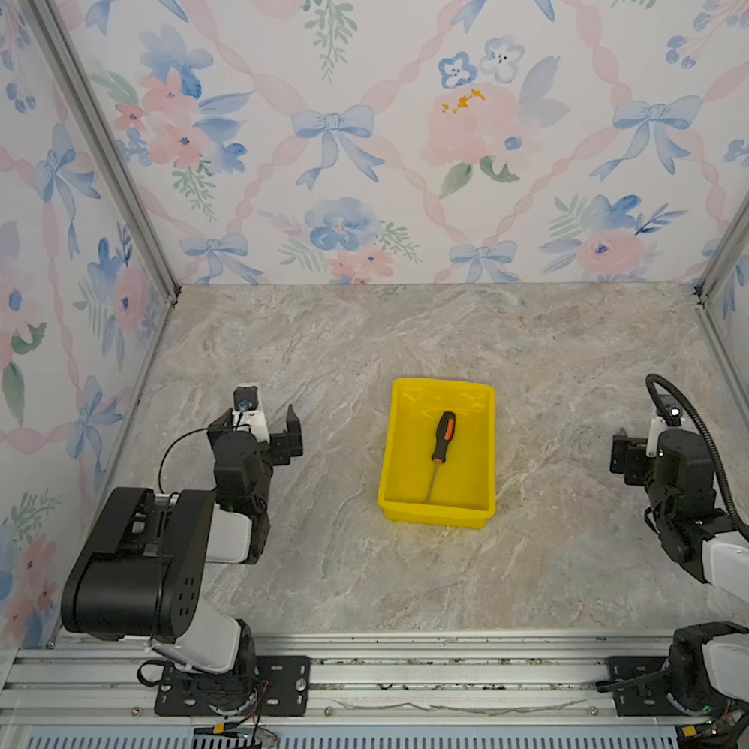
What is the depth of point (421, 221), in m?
1.13
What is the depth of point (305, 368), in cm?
109.7
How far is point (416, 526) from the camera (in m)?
0.91
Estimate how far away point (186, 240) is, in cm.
116.7
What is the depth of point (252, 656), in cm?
69.7
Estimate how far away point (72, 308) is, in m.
0.91
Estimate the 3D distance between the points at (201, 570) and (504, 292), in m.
0.89
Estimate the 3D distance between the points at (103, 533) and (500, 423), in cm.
68.5
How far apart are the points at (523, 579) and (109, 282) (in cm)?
88.0
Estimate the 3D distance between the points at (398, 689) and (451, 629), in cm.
10.5
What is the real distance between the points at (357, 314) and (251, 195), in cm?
31.6
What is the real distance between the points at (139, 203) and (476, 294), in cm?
70.3
